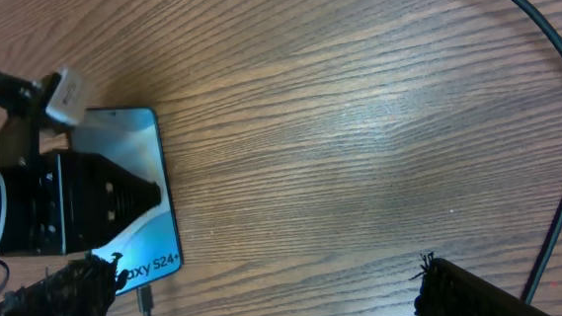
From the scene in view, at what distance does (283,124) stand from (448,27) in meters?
0.14

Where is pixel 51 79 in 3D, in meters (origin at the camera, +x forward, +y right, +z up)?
(0.213, -0.157, 0.054)

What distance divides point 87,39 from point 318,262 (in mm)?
318

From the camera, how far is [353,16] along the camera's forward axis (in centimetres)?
23.9

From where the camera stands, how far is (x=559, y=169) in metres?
0.21

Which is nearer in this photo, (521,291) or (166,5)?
(521,291)

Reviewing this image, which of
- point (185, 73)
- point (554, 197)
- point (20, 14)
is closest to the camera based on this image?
point (554, 197)

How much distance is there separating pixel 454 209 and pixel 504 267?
0.05m

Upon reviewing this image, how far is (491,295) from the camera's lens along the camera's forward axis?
0.236ft

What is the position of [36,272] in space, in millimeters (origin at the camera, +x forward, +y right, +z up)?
(373, -295, -137)

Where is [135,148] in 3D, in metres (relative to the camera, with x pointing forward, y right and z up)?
(0.285, -0.131, 0.009)

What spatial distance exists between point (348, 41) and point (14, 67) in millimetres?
385

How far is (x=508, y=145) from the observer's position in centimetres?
21.4

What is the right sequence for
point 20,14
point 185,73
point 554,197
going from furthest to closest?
1. point 20,14
2. point 185,73
3. point 554,197

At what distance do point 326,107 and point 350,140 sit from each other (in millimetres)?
32

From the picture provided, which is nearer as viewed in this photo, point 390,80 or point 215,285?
point 390,80

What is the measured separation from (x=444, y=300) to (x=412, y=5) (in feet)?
0.68

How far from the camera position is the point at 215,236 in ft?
0.95

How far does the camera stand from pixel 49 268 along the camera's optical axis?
365 mm

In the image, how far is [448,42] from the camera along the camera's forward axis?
22.1cm

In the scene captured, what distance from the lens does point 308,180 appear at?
0.26 m

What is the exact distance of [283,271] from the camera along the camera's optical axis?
10.65 inches

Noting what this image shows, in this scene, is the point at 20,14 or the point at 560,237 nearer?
the point at 560,237
